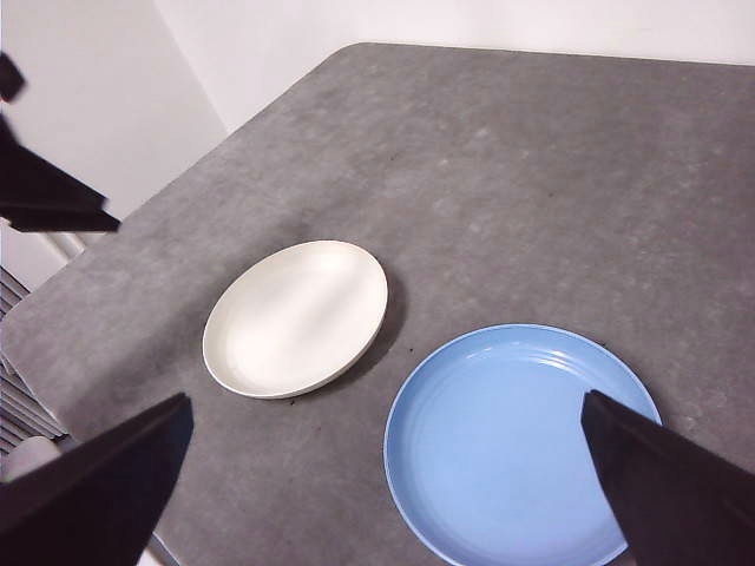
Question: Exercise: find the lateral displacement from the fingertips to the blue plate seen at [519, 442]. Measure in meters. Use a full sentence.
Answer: Lining my fingers up with the blue plate seen at [519, 442] takes a sideways move of 0.101 meters to the right.

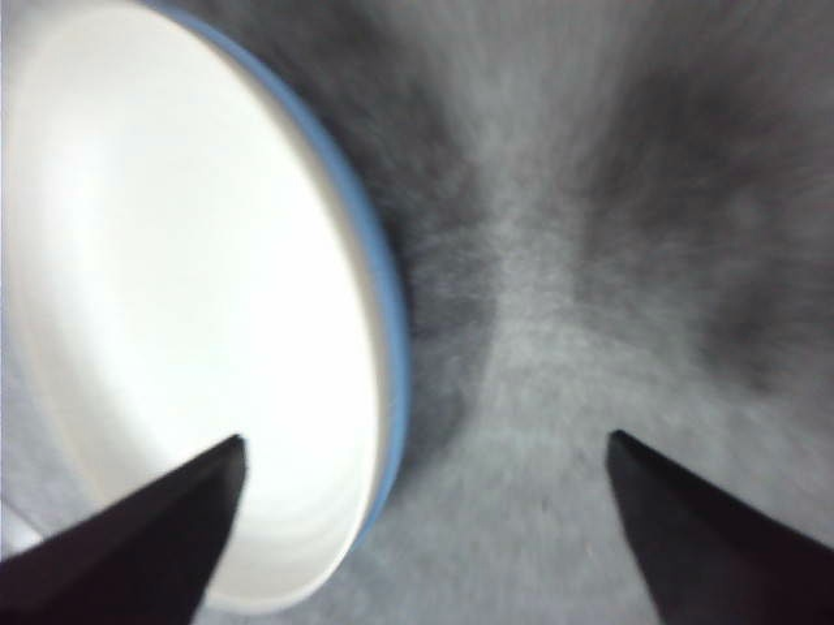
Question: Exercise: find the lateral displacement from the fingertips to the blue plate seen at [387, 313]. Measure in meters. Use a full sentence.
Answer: Lining my fingers up with the blue plate seen at [387, 313] takes a sideways move of 0.011 meters to the left.

